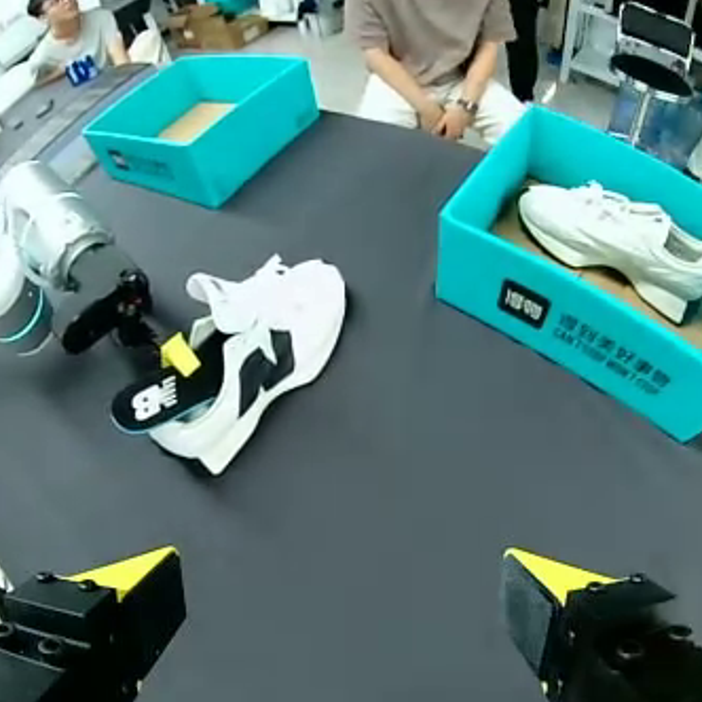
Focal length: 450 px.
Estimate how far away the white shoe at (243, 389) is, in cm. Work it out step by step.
True size ≈ 24.9 cm
Endpoints: (223, 470), (276, 259)
Size in pixels = √((276 − 223)² + (470 − 259)²) = 218 px
Depth = focal length × true size / size in pixels = 450 × 24.9 / 218 = 51.4 cm
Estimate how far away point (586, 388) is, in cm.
46.3
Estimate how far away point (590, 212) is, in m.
0.46
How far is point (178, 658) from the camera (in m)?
0.41
